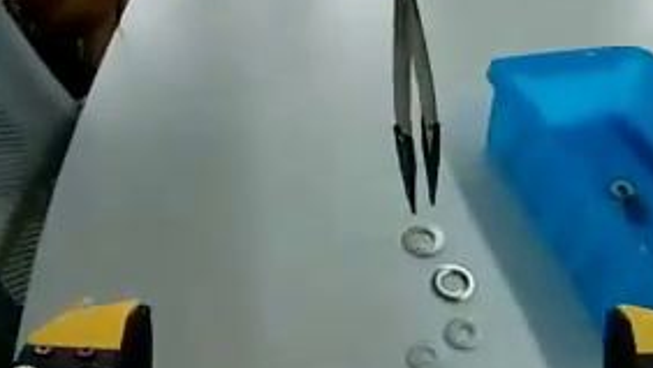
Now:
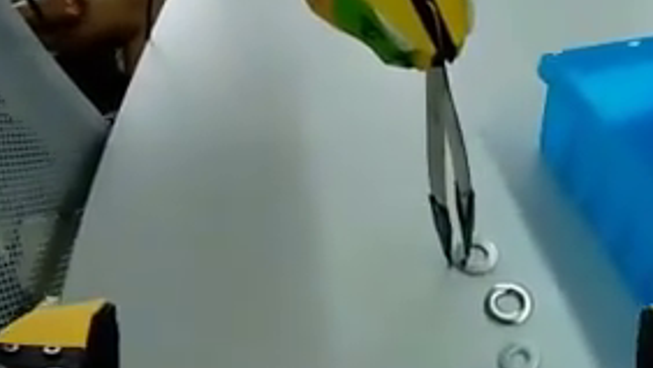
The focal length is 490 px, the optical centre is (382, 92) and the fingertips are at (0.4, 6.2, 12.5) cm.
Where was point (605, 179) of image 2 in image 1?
[547, 176]
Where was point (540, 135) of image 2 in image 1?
[487, 135]
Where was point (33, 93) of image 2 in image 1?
[6, 73]
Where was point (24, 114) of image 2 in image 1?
out of view
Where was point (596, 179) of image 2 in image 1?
[539, 176]
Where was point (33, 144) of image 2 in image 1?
[5, 122]
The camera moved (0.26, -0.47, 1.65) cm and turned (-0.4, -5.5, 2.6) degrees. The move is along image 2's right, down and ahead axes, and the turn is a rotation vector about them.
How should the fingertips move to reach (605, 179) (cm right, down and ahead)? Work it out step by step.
In image 1: (547, 176)
Lens distortion: too large to triangulate
Estimated depth ≈ 19.1 cm
Right of the camera ≈ 9.5 cm
Down from the camera ≈ 3.7 cm
From the fingertips = (right, down, depth) - fingertips = (9.5, 3.7, 19.1) - (0.4, 6.2, 12.5) = (9.1, -2.5, 6.6) cm
Would the fingertips close on that exact spot? no
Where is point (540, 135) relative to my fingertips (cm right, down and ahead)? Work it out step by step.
In image 1: (487, 135)
Lens distortion: too large to triangulate
Estimated depth ≈ 25.0 cm
Right of the camera ≈ 8.4 cm
Down from the camera ≈ 2.3 cm
From the fingertips = (right, down, depth) - fingertips = (8.4, 2.3, 25.0) - (0.4, 6.2, 12.5) = (8.0, -3.9, 12.5) cm
Would the fingertips close on that exact spot? no
